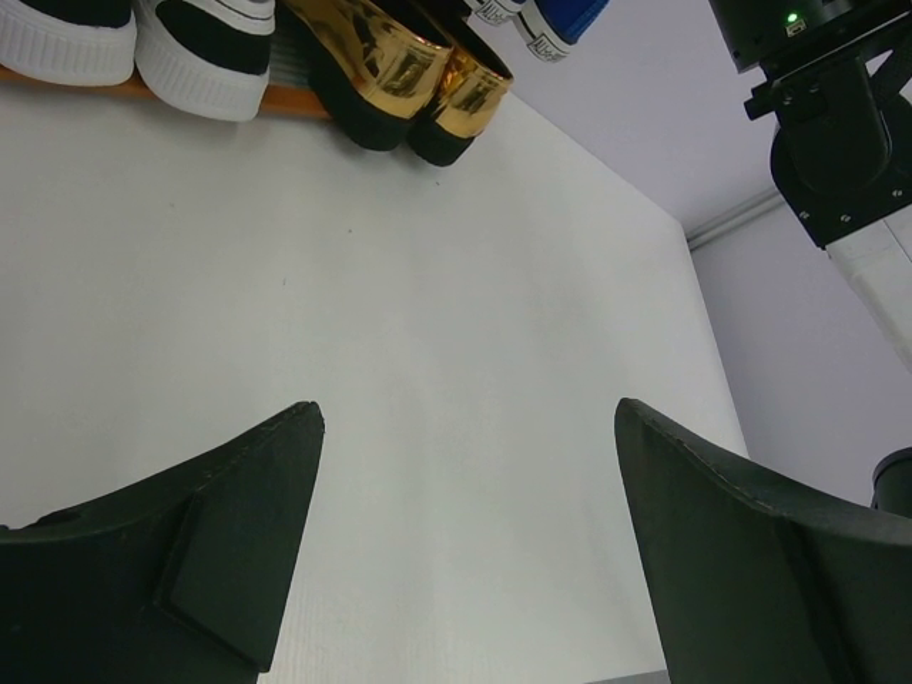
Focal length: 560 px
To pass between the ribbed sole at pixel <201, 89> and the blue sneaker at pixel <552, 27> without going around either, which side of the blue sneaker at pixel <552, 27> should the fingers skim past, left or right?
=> Left.
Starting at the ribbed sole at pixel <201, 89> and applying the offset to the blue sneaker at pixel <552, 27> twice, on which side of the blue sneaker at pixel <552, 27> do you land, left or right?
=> Right.
